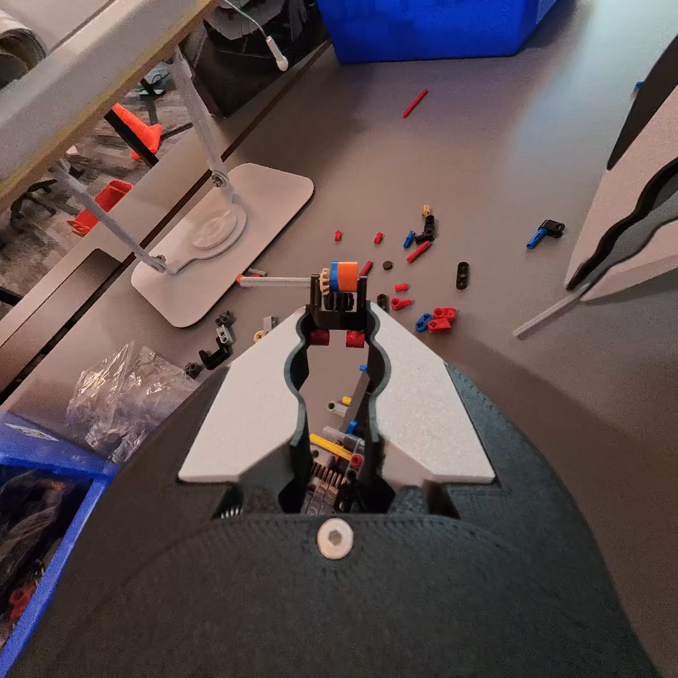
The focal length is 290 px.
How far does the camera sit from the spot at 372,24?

It's 377 millimeters away.

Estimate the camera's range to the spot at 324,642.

I'd say 39 millimeters.

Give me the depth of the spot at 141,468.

About 64 millimeters.

